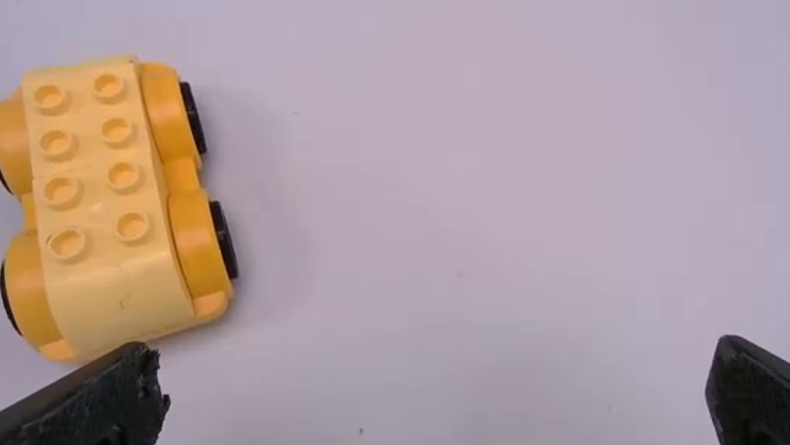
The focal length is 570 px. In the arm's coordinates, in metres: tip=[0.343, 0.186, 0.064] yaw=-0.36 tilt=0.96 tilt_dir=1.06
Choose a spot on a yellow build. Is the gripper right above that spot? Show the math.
Yellow build: at (122, 257)
Going straight down, the gripper lands at: (371, 419)
Gap right in the image ≈ -0.073 m
Gap up in the image ≈ 0.035 m
Image right, in the arm's axes = (cos(yaw), sin(yaw)) = (cos(-0.36), sin(-0.36)) = (0.936, -0.352)
Image up, in the arm's axes = (-sin(yaw), cos(yaw)) = (0.352, 0.936)
Move = gap right × image right + gap up × image up = -0.073 × (0.936, -0.352) + 0.035 × (0.352, 0.936) = (-0.056, 0.058) m
Target = tip + move = (0.343, 0.186) + (-0.056, 0.058) = (0.287, 0.244) m
Length of the move = √((-0.056)² + 0.058²) = 0.081 m
Lined up (within 0.02 m)? 0.081 ≥ 0.02, so no
